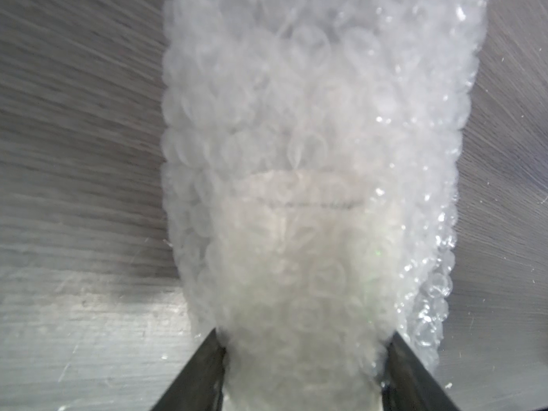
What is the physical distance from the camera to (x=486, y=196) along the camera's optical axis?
0.604ft

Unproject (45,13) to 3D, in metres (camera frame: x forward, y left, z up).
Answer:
(0.079, 0.064, 0.051)

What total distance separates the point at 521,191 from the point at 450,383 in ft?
0.562

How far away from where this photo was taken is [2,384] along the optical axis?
0.099 meters

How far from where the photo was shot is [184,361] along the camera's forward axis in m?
0.123

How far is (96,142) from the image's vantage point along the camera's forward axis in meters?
0.091

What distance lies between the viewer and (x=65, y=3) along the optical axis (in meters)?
0.080

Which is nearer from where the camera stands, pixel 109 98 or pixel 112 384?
pixel 109 98

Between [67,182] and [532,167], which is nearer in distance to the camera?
[67,182]

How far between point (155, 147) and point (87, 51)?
32mm

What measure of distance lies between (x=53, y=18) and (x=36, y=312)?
0.289 feet

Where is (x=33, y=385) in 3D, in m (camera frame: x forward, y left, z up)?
(0.103, 0.085, -0.060)

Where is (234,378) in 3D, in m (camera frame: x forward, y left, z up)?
(0.090, 0.012, -0.053)

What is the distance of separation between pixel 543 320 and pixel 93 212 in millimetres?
456

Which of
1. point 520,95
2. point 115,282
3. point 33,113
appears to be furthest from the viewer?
point 520,95

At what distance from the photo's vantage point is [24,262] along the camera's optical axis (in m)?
0.092

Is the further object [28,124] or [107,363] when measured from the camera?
[107,363]

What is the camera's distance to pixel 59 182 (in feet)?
0.296

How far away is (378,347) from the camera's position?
82 millimetres

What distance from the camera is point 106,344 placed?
109 millimetres

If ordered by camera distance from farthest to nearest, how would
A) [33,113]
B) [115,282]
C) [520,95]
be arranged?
[520,95] > [115,282] > [33,113]

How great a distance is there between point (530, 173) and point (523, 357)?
23.1 centimetres

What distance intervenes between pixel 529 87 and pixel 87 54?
0.265 meters
